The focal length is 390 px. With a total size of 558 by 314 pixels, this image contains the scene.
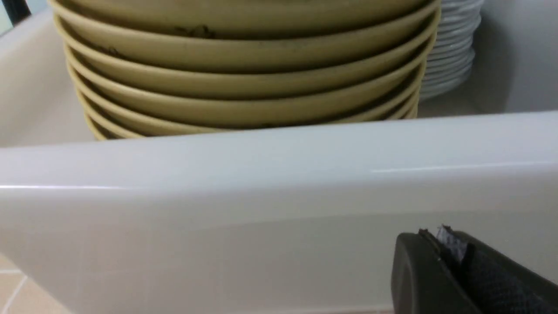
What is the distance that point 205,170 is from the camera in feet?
0.430

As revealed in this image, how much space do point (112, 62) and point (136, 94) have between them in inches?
0.65

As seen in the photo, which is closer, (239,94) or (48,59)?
(239,94)

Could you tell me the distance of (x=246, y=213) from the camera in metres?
0.132

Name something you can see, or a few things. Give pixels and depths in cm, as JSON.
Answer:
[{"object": "bowls", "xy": [244, 83], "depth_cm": 16.1}]

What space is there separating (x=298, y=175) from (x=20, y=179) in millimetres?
93

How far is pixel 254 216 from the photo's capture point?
0.437 ft

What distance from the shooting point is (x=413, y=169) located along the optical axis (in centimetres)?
12.6

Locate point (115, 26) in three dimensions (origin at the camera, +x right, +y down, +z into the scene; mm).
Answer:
(-67, -55, 160)

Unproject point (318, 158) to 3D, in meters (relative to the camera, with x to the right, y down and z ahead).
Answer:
(0.013, -0.001, 0.131)

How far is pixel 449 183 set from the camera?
0.126 meters

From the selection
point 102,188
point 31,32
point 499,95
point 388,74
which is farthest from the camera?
point 499,95

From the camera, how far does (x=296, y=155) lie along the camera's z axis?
0.437ft

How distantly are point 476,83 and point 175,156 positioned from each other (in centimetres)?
36.5

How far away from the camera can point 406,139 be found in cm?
13.5

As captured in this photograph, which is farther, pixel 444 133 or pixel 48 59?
pixel 48 59

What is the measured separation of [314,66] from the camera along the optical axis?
0.163 m
